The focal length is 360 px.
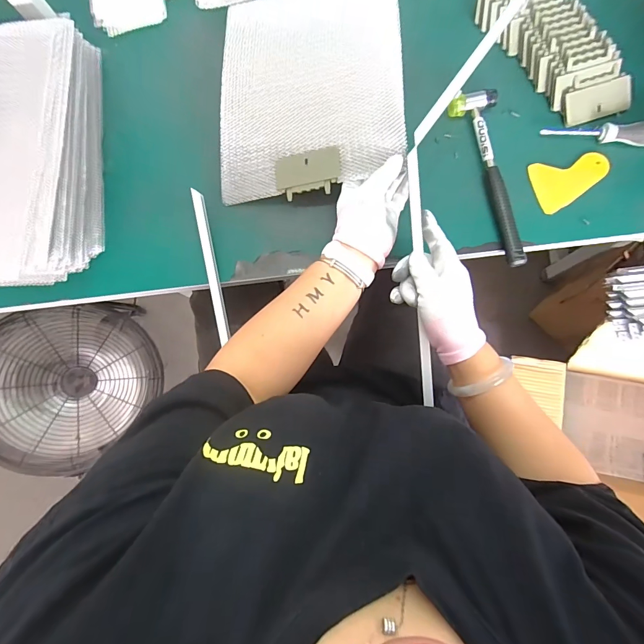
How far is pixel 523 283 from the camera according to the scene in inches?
46.92

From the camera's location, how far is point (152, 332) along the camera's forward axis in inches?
47.44

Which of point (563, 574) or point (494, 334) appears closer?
point (563, 574)

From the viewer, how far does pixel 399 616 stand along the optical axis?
8.08 inches

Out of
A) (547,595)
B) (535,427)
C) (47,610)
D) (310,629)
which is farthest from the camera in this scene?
(535,427)

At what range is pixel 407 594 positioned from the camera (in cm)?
21.7

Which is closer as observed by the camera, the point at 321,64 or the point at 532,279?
the point at 321,64

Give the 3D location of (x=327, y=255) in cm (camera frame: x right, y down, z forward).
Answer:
(0.6, -7.6, 40.7)

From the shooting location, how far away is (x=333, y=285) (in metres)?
0.401

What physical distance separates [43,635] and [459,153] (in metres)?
0.581

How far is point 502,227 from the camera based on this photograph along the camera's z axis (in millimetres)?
463

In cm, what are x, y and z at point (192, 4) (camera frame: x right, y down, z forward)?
(-20.0, -48.9, 55.2)

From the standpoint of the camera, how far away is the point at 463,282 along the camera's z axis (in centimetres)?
40.9

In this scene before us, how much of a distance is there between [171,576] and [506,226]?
48.8 centimetres

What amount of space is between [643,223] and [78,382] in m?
1.189

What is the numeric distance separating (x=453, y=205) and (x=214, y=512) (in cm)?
46.4

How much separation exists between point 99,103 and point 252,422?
54.3 centimetres

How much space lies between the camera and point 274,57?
50.4 centimetres

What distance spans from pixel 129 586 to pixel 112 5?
2.468ft

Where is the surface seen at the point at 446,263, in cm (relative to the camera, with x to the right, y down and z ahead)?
(14.2, -6.7, 40.9)

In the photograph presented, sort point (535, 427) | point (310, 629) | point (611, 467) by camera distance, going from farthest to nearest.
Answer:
point (611, 467), point (535, 427), point (310, 629)

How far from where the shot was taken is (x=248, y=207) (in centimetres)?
49.5

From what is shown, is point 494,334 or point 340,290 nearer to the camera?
point 340,290
